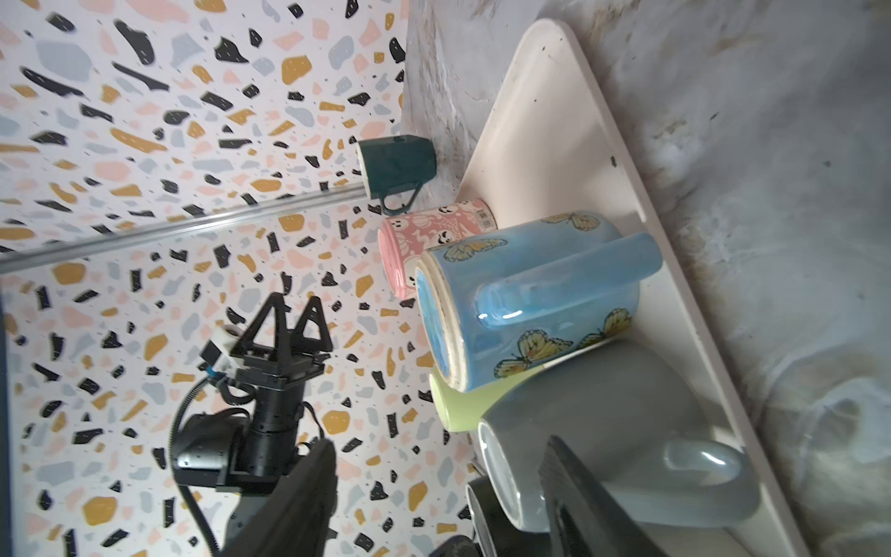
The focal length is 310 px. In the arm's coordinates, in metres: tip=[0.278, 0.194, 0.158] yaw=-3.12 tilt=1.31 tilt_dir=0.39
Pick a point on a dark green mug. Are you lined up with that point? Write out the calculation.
Dark green mug: at (397, 161)
Spot straight below the gripper: (779, 333)
Error right in the image: about -0.404 m
Error up in the image: about -0.126 m, after correcting for the viewing angle (in raw pixels, the point is above the landing spot)
Image right, in the arm's axes = (cos(yaw), sin(yaw)) = (cos(-3.12), sin(-3.12)) = (-1.000, -0.022)
Image up, in the arm's axes = (-sin(yaw), cos(yaw)) = (0.022, -1.000)
Move = error right * image right + error up * image up = -0.404 * (-1.000, -0.022) + (-0.126) * (0.022, -1.000) = (0.401, 0.135) m
New position = tip + move = (0.278, 0.194) + (0.401, 0.135) = (0.679, 0.329) m
Length of the move = sqrt(0.401^2 + 0.135^2) = 0.423 m
Lined up (within 0.02 m)? 0.423 >= 0.02, so no
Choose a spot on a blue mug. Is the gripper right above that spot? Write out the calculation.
Blue mug: at (530, 291)
Spot straight below the gripper: (779, 333)
Error right in the image: about -0.046 m
Error up in the image: about 0.001 m
Image right, in the arm's axes = (cos(yaw), sin(yaw)) = (cos(-3.12), sin(-3.12)) = (-1.000, -0.022)
Image up, in the arm's axes = (-sin(yaw), cos(yaw)) = (0.022, -1.000)
Move = error right * image right + error up * image up = -0.046 * (-1.000, -0.022) + 0.001 * (0.022, -1.000) = (0.046, 0.000) m
New position = tip + move = (0.278, 0.194) + (0.046, 0.000) = (0.324, 0.194) m
Length of the move = sqrt(0.046^2 + 0.000^2) = 0.046 m
Lined up (within 0.02 m)? 0.046 >= 0.02, so no
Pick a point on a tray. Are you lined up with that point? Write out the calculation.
Tray: at (552, 163)
Spot straight below the gripper: (779, 333)
Error right in the image: about -0.150 m
Error up in the image: about -0.009 m, after correcting for the viewing angle (in raw pixels, the point is above the landing spot)
Image right, in the arm's axes = (cos(yaw), sin(yaw)) = (cos(-3.12), sin(-3.12)) = (-1.000, -0.022)
Image up, in the arm's axes = (-sin(yaw), cos(yaw)) = (0.022, -1.000)
Move = error right * image right + error up * image up = -0.150 * (-1.000, -0.022) + (-0.009) * (0.022, -1.000) = (0.150, 0.012) m
New position = tip + move = (0.278, 0.194) + (0.150, 0.012) = (0.428, 0.206) m
Length of the move = sqrt(0.150^2 + 0.012^2) = 0.150 m
Lined up (within 0.02 m)? 0.150 >= 0.02, so no
